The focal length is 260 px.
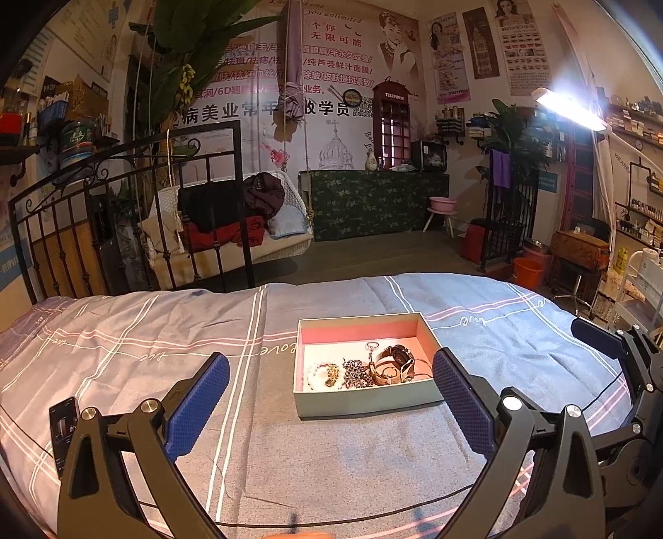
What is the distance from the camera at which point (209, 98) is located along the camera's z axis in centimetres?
195.4

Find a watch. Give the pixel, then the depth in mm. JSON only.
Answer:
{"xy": [400, 355], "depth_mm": 343}

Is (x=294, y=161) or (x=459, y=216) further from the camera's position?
(x=459, y=216)

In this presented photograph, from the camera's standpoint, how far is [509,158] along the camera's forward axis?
1.49 metres

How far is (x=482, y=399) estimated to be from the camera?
0.217 feet

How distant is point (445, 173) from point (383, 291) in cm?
322.6

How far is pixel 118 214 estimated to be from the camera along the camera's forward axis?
1.67m

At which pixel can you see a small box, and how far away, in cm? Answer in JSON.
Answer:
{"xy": [365, 400], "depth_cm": 27.0}

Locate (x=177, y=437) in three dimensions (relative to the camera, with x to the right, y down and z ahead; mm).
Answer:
(-50, 51, 60)

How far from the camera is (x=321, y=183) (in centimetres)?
243.8

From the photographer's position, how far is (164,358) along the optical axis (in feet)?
1.23

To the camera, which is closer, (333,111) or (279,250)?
(279,250)

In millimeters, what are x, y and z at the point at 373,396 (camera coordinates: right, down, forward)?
(49, 135, 269)

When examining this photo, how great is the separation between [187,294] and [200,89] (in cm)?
256.4

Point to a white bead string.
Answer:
(319, 373)

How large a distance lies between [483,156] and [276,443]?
3272 millimetres

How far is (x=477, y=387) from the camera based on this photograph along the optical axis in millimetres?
73

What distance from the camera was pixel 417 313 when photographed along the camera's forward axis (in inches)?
15.74

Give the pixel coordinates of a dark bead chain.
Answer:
[356, 373]

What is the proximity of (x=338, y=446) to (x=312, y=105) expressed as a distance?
310.3 cm

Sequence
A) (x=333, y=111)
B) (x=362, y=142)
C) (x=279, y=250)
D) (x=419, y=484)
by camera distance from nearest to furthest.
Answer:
(x=419, y=484), (x=279, y=250), (x=333, y=111), (x=362, y=142)

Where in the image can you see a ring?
(372, 345)

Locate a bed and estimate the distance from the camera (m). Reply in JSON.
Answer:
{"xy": [124, 361], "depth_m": 0.346}
